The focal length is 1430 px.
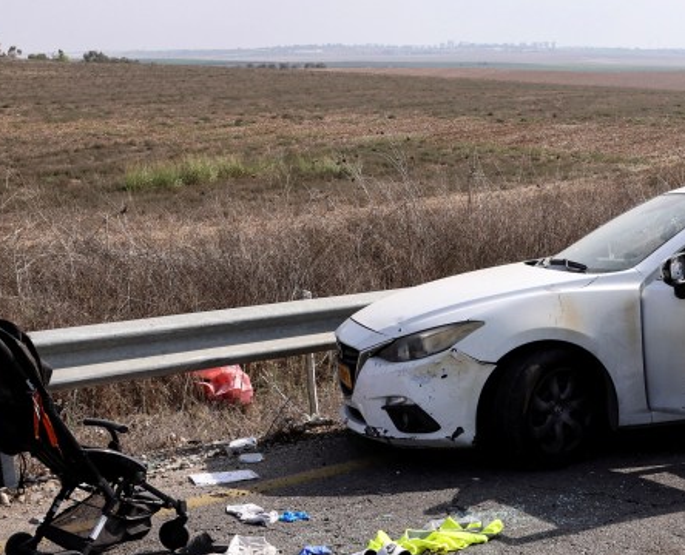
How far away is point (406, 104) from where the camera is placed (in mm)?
76816

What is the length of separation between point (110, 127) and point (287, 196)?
95.4 ft

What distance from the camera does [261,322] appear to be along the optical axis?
891cm

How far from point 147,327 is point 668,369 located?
2981 millimetres

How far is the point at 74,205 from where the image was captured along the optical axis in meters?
28.2

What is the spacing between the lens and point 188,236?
1487 centimetres

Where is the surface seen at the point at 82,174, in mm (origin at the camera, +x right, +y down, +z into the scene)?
(-6382, -2510, 35890)

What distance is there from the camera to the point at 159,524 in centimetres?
695

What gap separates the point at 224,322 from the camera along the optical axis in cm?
869

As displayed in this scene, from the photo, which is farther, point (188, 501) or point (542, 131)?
point (542, 131)

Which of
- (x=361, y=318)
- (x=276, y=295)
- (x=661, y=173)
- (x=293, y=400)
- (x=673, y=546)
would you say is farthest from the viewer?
(x=661, y=173)

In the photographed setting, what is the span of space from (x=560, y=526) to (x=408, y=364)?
4.57 ft

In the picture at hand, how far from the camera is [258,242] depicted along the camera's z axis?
12602 millimetres

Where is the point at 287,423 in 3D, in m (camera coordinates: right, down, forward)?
(-0.34, 0.92, 8.99)

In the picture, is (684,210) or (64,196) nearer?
(684,210)

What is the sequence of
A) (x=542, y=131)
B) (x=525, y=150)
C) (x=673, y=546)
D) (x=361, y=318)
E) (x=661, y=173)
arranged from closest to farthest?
(x=673, y=546) < (x=361, y=318) < (x=661, y=173) < (x=525, y=150) < (x=542, y=131)

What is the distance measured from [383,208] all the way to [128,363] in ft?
19.2

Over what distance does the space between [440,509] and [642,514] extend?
988 mm

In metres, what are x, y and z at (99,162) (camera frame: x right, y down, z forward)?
(-6.54, -3.08, 39.32)

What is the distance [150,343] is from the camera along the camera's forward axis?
8.40 meters

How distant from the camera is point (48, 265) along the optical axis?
441 inches

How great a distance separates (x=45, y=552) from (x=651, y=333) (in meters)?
3.43

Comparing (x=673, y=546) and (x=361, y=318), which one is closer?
(x=673, y=546)
